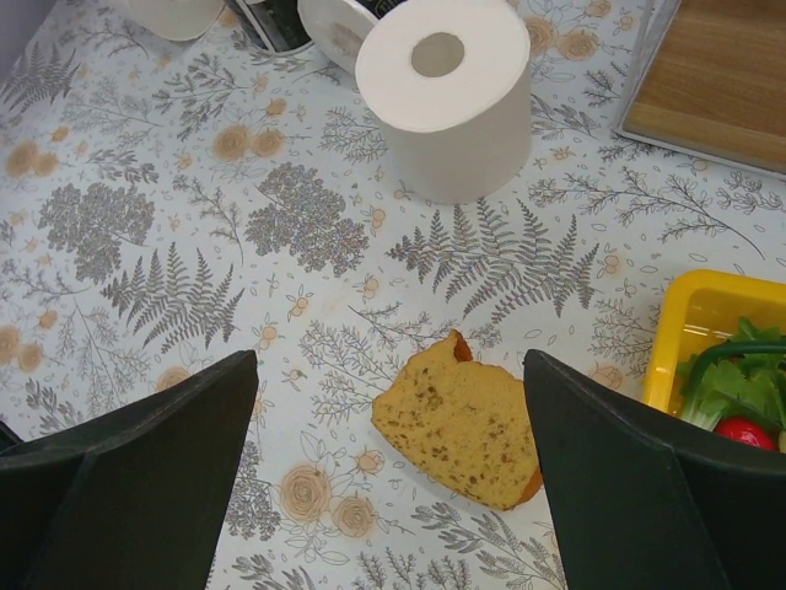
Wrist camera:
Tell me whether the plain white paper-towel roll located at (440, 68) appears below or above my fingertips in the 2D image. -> Above.
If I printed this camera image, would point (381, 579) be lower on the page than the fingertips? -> Yes.
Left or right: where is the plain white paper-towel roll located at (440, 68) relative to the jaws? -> Right.
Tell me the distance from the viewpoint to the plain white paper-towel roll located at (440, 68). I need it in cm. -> 31.7 centimetres.
